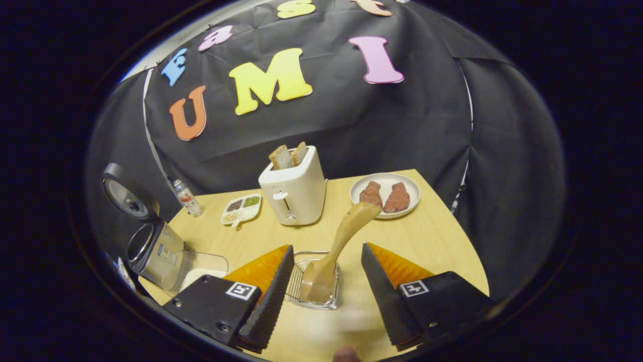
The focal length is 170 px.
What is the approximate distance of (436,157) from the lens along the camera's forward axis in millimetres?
604

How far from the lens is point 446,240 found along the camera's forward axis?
0.252m

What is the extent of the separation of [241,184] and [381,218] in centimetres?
68.9

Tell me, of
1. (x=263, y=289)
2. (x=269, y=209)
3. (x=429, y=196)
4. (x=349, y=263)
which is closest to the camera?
(x=263, y=289)

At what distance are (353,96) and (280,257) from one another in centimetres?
62.7

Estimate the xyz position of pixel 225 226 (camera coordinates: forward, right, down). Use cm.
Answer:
(45.4, -33.0, 16.4)

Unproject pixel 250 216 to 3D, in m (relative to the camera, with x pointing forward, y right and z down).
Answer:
(0.466, -0.230, 0.118)

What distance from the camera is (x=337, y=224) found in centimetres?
38.7

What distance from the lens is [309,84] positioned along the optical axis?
521 mm

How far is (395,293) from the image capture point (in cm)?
6.5

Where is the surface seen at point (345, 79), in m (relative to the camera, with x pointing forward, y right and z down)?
(0.496, 0.086, -0.454)

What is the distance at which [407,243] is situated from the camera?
28.2cm

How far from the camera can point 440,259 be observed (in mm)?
219

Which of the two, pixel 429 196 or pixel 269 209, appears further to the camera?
pixel 269 209

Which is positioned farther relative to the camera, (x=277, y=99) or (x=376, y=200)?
(x=277, y=99)

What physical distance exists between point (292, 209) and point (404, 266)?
30.9cm

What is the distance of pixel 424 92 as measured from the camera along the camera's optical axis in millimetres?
466

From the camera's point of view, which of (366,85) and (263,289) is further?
(366,85)

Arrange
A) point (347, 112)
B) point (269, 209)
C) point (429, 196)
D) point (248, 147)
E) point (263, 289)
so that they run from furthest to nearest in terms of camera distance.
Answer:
point (248, 147) > point (347, 112) > point (269, 209) > point (429, 196) > point (263, 289)

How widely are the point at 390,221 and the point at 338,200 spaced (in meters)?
0.172

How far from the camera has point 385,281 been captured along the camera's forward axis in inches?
3.14

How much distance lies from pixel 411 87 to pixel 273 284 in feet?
2.475

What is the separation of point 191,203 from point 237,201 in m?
0.224
